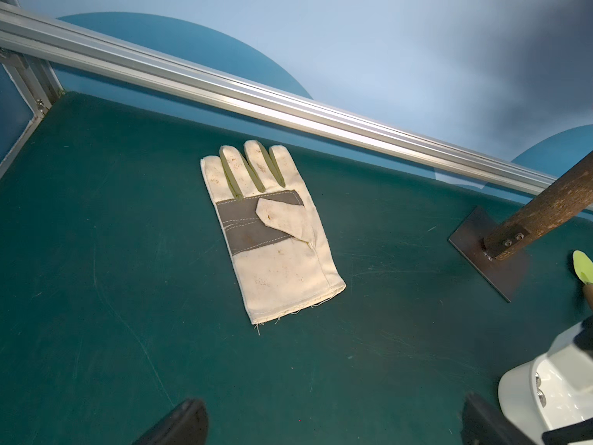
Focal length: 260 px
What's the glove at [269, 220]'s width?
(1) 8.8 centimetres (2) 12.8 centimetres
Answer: 2
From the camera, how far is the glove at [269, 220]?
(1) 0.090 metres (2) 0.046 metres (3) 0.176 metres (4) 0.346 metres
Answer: 4
